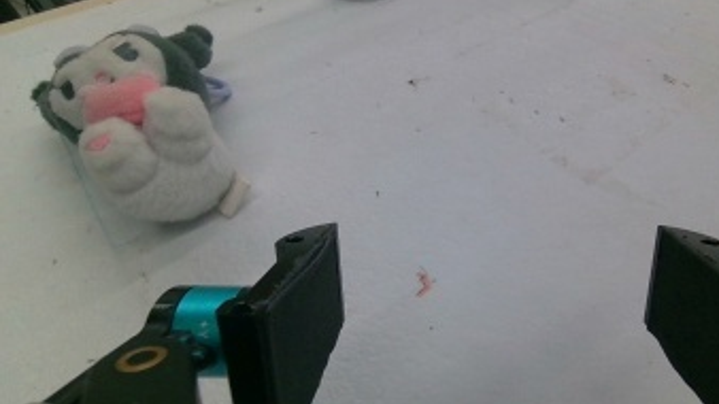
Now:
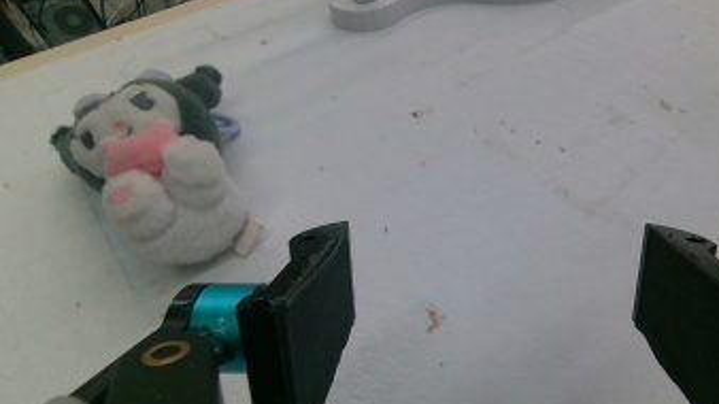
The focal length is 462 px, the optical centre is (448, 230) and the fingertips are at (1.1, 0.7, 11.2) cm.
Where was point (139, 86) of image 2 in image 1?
[123, 36]
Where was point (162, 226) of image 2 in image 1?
[143, 177]
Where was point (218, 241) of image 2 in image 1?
[202, 199]
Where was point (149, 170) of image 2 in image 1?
[129, 118]
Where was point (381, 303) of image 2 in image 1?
[370, 265]
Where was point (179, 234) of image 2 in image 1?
[161, 188]
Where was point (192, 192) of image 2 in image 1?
[175, 143]
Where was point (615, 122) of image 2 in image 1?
[617, 94]
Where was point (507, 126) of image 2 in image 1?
[506, 96]
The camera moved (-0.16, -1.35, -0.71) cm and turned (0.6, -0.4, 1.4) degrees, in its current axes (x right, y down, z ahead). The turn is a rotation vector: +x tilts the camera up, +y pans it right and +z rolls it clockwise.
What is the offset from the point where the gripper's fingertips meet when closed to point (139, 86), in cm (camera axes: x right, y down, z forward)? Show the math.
In image 1: (123, 36)
Lens distortion: small
Corrected for the turn = (123, 36) rotated by (-0.6, 0.4, -1.4) degrees = (125, 50)
Parallax in y = 50 − 86 = -36 px
Pixels from centre = 50 − 230 = -180 px
Depth = (focal length × move down − pixels from centre × move ahead) ÷ parallax = (462 × (-1.35) − (-180) × (-0.71)) ÷ (-36) = (-623.7 − 127.8) ÷ (-36) = -751.5 ÷ (-36) = 20.9 cm
Right of the camera ≈ -14.2 cm
Down from the camera ≈ -6.6 cm
From the fingertips = (right, down, depth) − fingertips = (-14.2, -6.6, 20.9) − (1.1, 0.7, 11.2) = (-15.3, -7.3, 9.7) cm
Is that point where the fingertips would close? no
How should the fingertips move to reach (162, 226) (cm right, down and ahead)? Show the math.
In image 1: (143, 177)
Lens distortion: small
Corrected for the turn = (143, 177) rotated by (-0.6, 0.4, -1.4) degrees = (147, 190)
Parallax in y = 190 − 226 = -36 px
Pixels from centre = 190 − 230 = -40 px
Depth = (focal length × move down − pixels from centre × move ahead) ÷ parallax = (462 × (-1.35) − (-40) × (-0.71)) ÷ (-36) = (-623.7 − 28.4) ÷ (-36) = -652.1 ÷ (-36) = 18.1 cm
Right of the camera = (x − centre x) × depth ÷ focal length = (162 − 448) × 18.1 ÷ 462 = -11.2 cm
Down from the camera = (y − centre y) × depth ÷ focal length = (226 − 230) × 18.1 ÷ 462 = -0.2 cm
From the fingertips = (right, down, depth) − fingertips = (-11.2, -0.2, 18.1) − (1.1, 0.7, 11.2) = (-12.3, -0.9, 6.9) cm
Is that point where the fingertips would close? no
